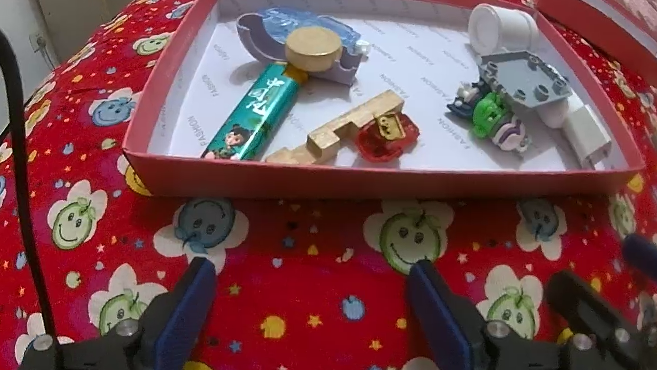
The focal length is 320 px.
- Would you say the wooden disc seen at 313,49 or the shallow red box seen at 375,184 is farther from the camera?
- The wooden disc
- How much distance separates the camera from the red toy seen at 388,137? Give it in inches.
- Approx. 5.3 inches
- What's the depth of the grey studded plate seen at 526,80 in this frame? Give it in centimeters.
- Approx. 15.0 centimeters
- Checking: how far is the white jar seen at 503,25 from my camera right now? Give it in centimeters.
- Approx. 16.7 centimeters
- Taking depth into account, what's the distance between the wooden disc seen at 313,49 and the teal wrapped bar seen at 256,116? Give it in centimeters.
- Approx. 4.8 centimeters
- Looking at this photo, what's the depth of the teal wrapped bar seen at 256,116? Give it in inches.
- Approx. 5.7 inches
